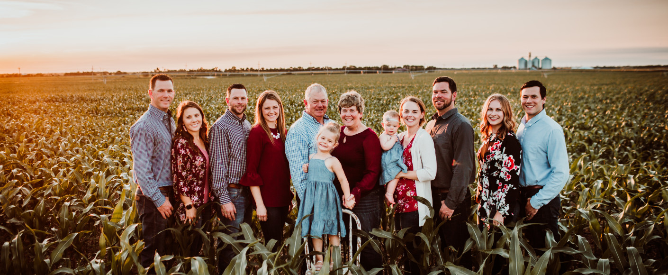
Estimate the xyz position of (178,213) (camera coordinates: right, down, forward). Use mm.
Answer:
(-1432, 702, 3174)

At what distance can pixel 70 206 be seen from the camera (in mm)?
4043

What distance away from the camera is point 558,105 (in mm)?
17969

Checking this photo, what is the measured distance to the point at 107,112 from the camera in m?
17.0

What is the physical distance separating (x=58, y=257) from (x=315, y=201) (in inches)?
85.8

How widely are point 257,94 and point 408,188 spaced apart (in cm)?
2193

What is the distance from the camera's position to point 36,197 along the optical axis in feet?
14.5

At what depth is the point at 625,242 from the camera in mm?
3012

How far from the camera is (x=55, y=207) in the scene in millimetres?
4273

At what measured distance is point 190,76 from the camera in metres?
65.4

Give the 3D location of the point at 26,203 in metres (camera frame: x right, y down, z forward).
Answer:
(-3.59, 0.77, 4.02)

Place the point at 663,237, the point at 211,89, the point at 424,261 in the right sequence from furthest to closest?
the point at 211,89, the point at 663,237, the point at 424,261

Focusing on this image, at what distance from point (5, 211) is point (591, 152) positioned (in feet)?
30.6

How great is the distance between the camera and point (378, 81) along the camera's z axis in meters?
44.0

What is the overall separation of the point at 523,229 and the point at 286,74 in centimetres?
6960

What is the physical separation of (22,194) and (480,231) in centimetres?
571

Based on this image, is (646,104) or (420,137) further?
(646,104)

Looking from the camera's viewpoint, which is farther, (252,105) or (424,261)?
(252,105)

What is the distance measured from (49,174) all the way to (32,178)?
541mm

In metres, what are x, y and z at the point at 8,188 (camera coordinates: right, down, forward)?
(-4.21, 0.66, 4.46)

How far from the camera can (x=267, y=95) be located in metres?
3.06

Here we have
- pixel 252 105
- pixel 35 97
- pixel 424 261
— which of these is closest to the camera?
pixel 424 261

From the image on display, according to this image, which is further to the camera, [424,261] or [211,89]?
[211,89]
